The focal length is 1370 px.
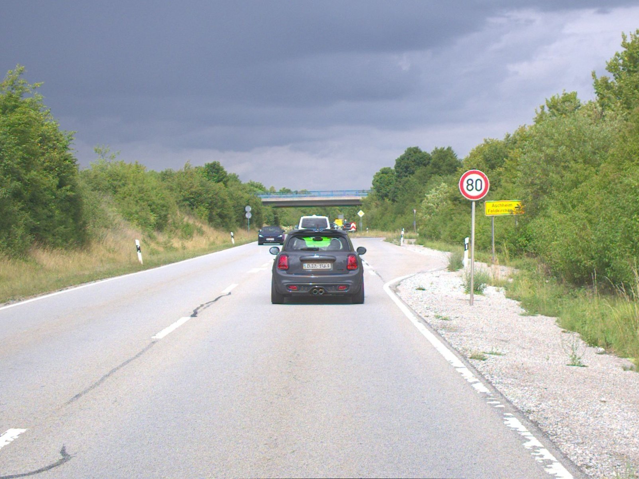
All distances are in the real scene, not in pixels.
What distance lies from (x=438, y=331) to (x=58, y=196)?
34578 millimetres

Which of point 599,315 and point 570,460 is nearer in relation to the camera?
point 570,460

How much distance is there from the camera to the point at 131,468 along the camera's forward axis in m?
8.62

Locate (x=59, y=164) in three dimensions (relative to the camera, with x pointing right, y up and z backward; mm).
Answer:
(-9984, 2851, -52720)

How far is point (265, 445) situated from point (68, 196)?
44.2 metres

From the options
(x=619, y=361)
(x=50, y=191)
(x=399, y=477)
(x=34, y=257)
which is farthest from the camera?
(x=50, y=191)

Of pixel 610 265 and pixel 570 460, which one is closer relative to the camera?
pixel 570 460

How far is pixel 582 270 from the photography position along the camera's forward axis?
29.6 metres

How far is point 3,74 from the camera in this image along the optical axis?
1947 inches

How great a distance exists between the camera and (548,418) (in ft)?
35.9

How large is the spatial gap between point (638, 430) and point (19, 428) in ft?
15.4

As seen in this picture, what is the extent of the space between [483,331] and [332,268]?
471cm

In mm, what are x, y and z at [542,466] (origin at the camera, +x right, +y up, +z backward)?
(1383, -1403, -8472)

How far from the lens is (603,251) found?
89.9 ft

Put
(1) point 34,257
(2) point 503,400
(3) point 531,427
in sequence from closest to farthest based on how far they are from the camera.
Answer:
(3) point 531,427 < (2) point 503,400 < (1) point 34,257

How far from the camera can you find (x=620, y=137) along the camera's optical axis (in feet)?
143

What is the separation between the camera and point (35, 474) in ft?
27.5

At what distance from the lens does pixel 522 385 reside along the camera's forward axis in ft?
43.6

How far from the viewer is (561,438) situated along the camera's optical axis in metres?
9.98

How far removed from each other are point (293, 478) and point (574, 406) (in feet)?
13.2

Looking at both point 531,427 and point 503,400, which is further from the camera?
point 503,400

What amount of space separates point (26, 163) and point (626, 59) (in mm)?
23270

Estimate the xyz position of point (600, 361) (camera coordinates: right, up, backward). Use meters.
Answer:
(3.63, -1.57, -17.64)
